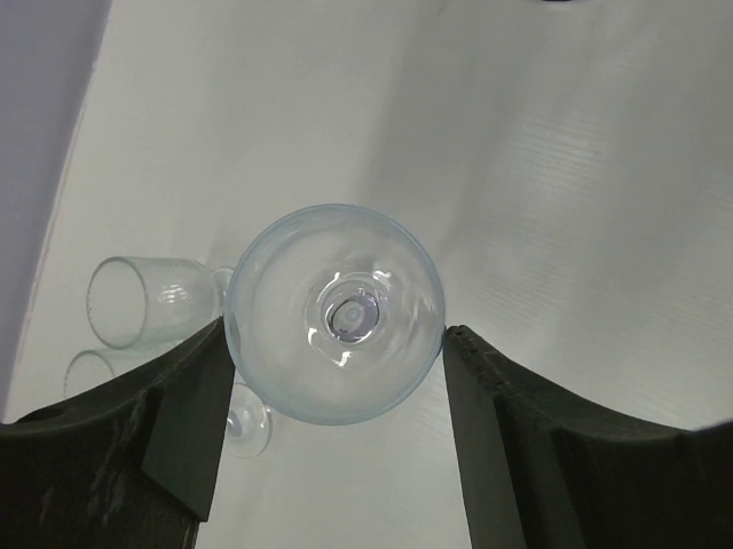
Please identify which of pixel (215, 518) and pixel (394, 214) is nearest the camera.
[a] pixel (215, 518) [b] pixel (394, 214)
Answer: a
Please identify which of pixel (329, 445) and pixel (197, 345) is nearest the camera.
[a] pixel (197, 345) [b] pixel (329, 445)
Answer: a
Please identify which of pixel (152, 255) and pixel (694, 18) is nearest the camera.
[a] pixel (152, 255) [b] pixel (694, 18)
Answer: b
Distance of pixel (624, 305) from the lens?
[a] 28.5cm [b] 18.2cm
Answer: a
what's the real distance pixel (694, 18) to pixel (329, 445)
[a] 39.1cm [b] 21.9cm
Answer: a
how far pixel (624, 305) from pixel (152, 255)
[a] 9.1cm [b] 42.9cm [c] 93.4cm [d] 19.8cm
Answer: b
